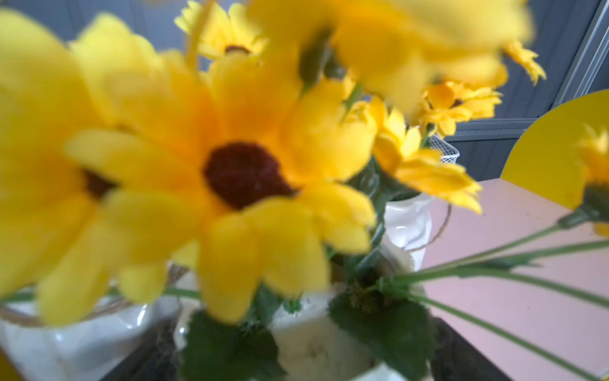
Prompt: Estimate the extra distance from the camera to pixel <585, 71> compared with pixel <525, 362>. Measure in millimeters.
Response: 340 mm.

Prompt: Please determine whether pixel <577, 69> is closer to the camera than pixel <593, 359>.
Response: Nope.

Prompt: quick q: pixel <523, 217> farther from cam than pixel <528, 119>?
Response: Nope.

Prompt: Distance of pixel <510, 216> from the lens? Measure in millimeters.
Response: 283 mm.

